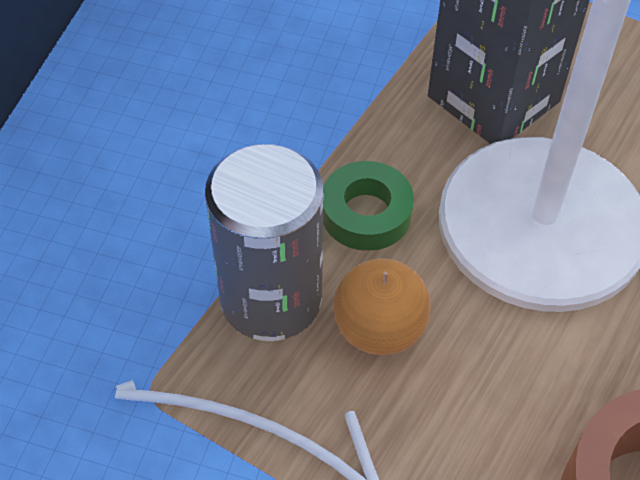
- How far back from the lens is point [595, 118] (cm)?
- 75.8 cm
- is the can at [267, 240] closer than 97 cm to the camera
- yes
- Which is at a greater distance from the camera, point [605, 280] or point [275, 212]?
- point [605, 280]
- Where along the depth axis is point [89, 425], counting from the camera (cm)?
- 61.5 cm
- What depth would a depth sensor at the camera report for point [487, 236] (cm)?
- 67.9 cm
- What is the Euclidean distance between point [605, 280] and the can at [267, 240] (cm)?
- 24.0 cm
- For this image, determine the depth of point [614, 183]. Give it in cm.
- 70.5 cm
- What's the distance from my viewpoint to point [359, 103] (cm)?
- 76.6 cm
